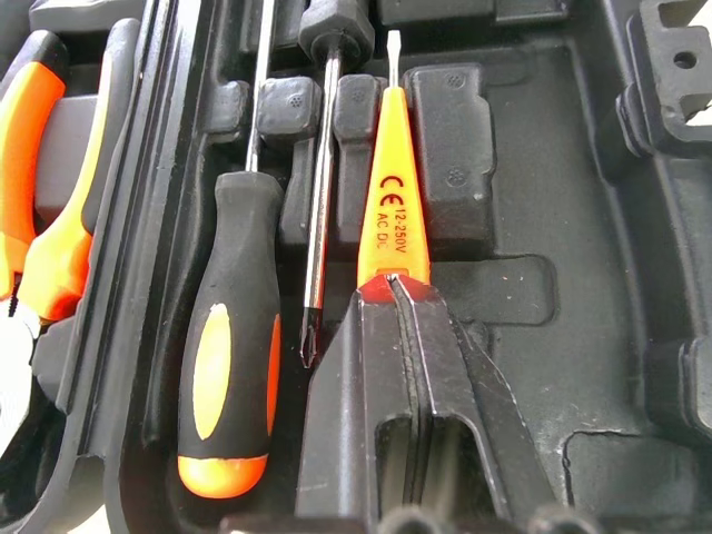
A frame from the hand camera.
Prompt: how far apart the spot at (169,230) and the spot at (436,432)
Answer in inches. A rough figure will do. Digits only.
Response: 4

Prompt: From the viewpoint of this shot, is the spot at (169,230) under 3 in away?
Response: No

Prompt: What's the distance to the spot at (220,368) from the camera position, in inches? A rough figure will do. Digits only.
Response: 4

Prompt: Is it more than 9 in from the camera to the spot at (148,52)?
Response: No

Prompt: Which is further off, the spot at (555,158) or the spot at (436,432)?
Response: spot at (555,158)

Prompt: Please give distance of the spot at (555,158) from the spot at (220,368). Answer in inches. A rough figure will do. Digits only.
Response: 4

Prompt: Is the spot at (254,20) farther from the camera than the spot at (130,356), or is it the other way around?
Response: spot at (254,20)

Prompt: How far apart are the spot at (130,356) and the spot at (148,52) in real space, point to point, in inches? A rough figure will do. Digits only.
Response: 4

